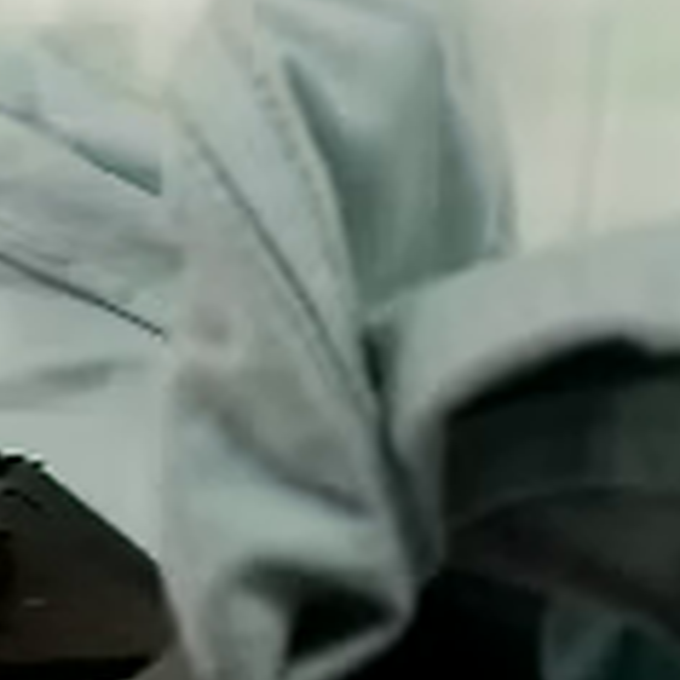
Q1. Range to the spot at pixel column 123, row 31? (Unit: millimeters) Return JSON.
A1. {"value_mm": 585}

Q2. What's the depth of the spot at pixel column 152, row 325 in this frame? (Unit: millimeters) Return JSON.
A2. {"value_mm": 552}

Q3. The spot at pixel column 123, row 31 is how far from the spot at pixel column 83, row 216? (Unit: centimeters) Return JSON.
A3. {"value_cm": 8.6}

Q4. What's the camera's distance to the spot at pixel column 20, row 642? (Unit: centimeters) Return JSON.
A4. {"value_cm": 36.7}

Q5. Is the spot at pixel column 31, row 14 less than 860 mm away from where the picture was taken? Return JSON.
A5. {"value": true}

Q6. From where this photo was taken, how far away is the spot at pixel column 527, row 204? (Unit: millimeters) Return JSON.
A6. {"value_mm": 504}

